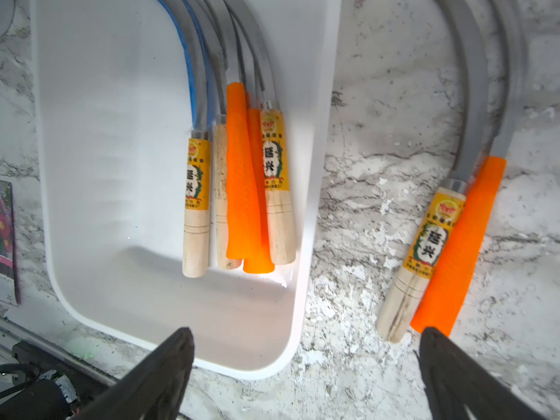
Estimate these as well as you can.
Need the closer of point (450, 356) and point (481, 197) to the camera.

Point (450, 356)

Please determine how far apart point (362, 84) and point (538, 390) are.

About 11.1 in

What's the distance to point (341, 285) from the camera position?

About 8.8 in

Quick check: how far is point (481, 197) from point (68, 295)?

About 14.3 in

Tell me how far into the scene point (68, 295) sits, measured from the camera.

About 9.2 in

